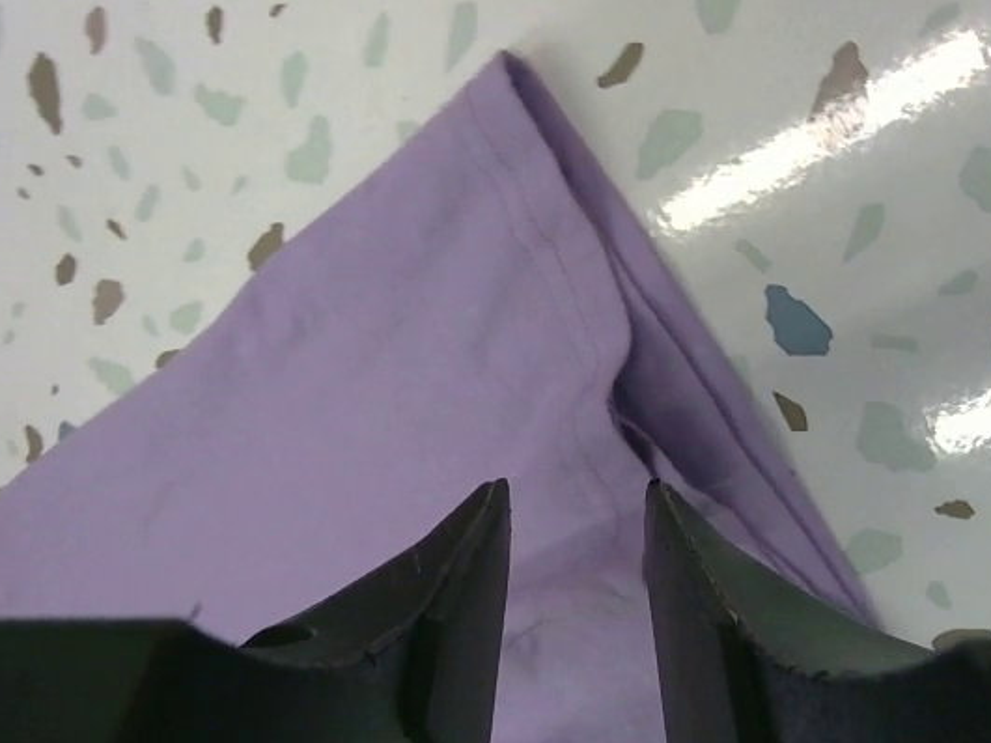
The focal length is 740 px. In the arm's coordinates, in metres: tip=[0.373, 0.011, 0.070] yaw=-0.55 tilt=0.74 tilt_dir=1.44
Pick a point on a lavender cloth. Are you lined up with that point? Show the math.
Lavender cloth: pixel (478, 322)
Going straight down, the gripper lands at: (649, 437)
Error right in the picture: about -0.052 m
Error up in the picture: about 0.029 m
Picture right, in the arm's axes = (cos(yaw), sin(yaw)) = (cos(-0.55), sin(-0.55)) = (0.853, -0.523)
Picture up, in the arm's axes = (-sin(yaw), cos(yaw)) = (0.523, 0.853)
Move = error right * picture right + error up * picture up = -0.052 * (0.853, -0.523) + 0.029 * (0.523, 0.853) = (-0.029, 0.052) m
Goal = tip + move = (0.373, 0.011) + (-0.029, 0.052) = (0.344, 0.063) m
Distance to move = sqrt((-0.029)^2 + 0.052^2) = 0.060 m
Lined up (within 0.02 m)? 0.060 >= 0.02, so no
